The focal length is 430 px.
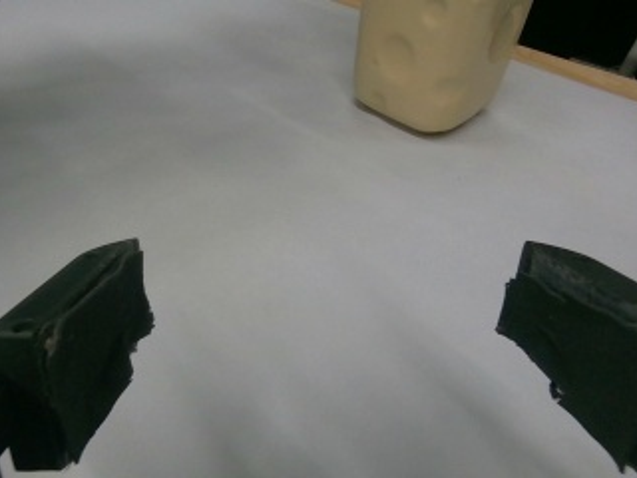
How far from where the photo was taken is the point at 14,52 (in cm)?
35.1

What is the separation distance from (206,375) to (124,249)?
9.6cm

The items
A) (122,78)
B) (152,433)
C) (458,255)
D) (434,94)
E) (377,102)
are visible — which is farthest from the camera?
(122,78)

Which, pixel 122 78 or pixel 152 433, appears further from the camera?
pixel 122 78

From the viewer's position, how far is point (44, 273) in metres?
0.190

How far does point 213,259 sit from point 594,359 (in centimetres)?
16.2

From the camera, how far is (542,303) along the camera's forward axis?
0.274 ft

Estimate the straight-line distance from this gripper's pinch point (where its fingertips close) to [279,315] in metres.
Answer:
0.079

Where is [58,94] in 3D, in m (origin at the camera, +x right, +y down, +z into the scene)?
(-0.194, -0.108, 0.306)

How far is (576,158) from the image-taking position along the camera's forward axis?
0.950 feet

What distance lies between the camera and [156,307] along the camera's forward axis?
183 mm

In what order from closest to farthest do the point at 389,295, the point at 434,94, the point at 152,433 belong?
the point at 152,433
the point at 389,295
the point at 434,94

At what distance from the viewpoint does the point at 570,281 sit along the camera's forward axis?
0.078 metres

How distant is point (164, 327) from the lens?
6.95 inches

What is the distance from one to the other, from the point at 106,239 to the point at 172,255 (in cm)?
3.7

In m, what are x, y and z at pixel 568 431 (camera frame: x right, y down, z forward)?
(0.089, 0.069, 0.162)

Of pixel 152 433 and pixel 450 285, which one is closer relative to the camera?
pixel 152 433

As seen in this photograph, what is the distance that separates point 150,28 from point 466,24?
0.303 metres

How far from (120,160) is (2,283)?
0.331 ft

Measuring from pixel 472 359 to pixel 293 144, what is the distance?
16.7cm

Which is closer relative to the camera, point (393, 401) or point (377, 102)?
point (393, 401)

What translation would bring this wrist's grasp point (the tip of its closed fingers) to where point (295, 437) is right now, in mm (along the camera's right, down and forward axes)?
(-7, 61, 38)

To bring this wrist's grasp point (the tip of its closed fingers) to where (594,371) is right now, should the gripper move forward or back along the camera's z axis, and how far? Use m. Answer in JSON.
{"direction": "back", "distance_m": 0.039}

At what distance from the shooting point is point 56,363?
6.0cm

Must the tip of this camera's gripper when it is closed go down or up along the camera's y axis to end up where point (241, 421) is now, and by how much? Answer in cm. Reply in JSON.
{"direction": "down", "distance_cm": 5.7}

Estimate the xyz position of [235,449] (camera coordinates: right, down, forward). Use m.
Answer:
(-0.029, 0.072, 0.146)

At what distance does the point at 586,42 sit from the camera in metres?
1.546
